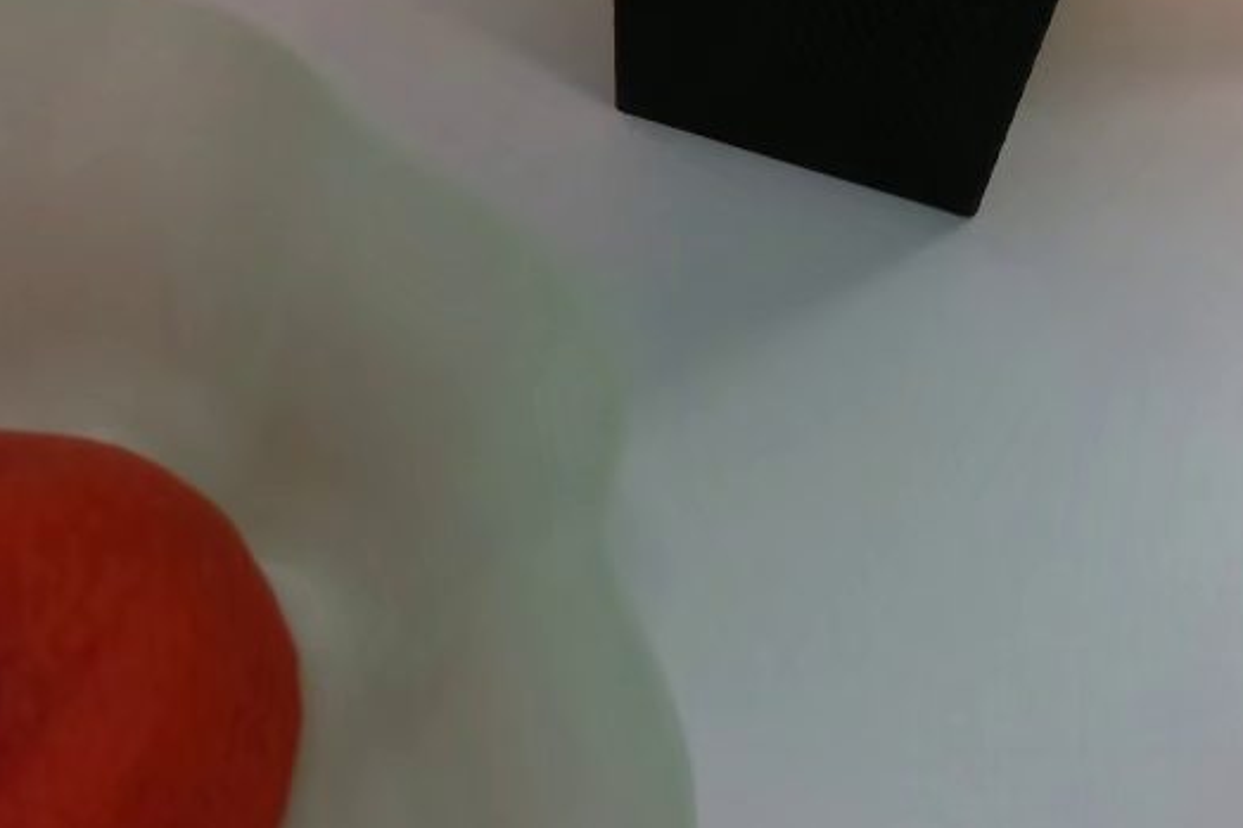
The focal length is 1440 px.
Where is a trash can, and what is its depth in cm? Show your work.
Pixel: (859, 55)
Edge pixels: (617, 73), (1028, 73)
Span in pixels = 1028 - 617 = 411 px
Real span ~ 7.5 cm
Distance from the camera = focal length * real span / span in pixels = 1440 * 7.5 / 411 = 26.3 cm
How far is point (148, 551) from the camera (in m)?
0.192
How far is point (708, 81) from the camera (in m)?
0.261
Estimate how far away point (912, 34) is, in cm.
23.6
